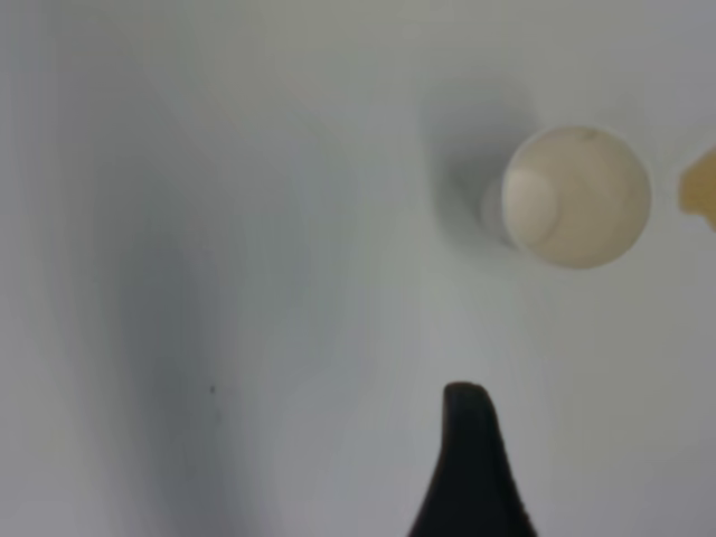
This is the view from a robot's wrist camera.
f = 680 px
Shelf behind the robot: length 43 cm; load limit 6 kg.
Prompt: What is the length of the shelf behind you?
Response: The shelf behind me is 43 cm long.

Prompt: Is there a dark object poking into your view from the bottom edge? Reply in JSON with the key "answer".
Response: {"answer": "yes"}

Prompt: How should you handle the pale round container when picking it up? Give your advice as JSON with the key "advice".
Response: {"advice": "Grip it gently by its sides or rim, without squeezing hard, and lift it slowly."}

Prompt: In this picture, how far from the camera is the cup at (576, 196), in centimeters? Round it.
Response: 50 centimeters

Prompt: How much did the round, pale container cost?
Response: Can't tell from the photo.

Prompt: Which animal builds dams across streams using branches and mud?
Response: The beaver.

